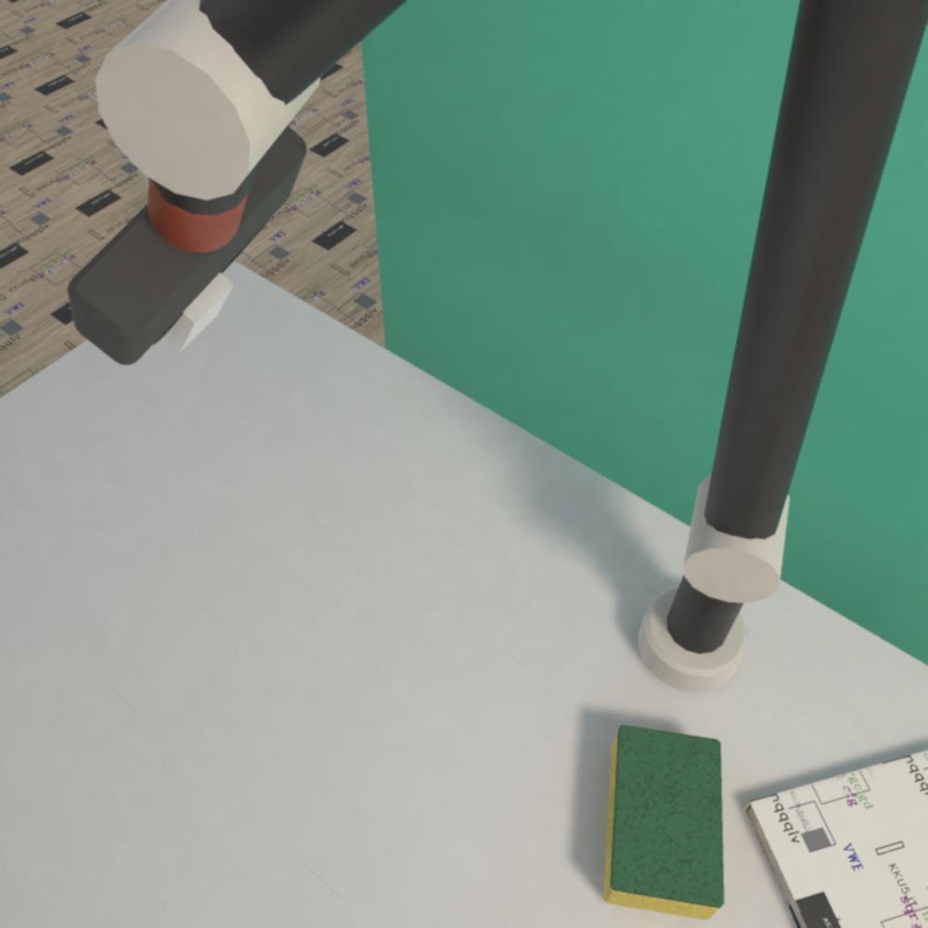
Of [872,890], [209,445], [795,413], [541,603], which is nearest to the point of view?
[795,413]

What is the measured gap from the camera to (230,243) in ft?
1.522

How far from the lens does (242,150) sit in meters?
0.311

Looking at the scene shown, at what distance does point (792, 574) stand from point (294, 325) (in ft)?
2.219

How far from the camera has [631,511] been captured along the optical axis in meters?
0.775

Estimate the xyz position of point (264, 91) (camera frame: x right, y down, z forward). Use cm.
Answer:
(-6.9, -12.9, 31.2)

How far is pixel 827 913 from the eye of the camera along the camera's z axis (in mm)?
567

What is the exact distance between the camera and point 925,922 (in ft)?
1.850

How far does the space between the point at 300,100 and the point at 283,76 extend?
0.099 ft

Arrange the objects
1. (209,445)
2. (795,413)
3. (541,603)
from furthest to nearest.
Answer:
(209,445) → (541,603) → (795,413)

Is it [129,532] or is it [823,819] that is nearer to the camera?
[823,819]

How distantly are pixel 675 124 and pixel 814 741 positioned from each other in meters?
0.545

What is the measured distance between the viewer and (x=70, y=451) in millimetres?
809

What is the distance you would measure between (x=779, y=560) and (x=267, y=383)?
0.512 metres

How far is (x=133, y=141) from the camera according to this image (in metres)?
0.323

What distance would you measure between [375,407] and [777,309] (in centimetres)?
49.1

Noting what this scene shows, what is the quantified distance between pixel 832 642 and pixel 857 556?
14.62 inches

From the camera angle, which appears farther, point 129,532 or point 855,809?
point 129,532

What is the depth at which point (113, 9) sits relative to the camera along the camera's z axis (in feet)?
8.572

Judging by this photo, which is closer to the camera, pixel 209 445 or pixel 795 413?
pixel 795 413

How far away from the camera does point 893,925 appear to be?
563mm

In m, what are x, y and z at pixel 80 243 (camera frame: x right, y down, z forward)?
(-0.832, -0.478, 1.959)

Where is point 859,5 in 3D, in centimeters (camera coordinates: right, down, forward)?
(13.3, -15.4, 30.4)
